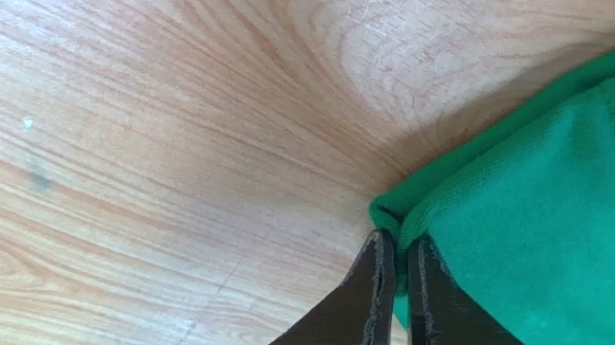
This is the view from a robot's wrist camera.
What's the z-distance of the point at (370, 239) from the camera?
1. 3 inches
2. 5 inches
3. 10 inches
-> 2
Estimate the true distance between the point at (255, 257) and the point at (147, 241).
1. 6 inches
2. 1 inch
3. 3 inches
4. 2 inches
-> 2
Depth to the point at (176, 144), please.
1. 10 inches
2. 19 inches
3. 35 inches
4. 6 inches
-> 4
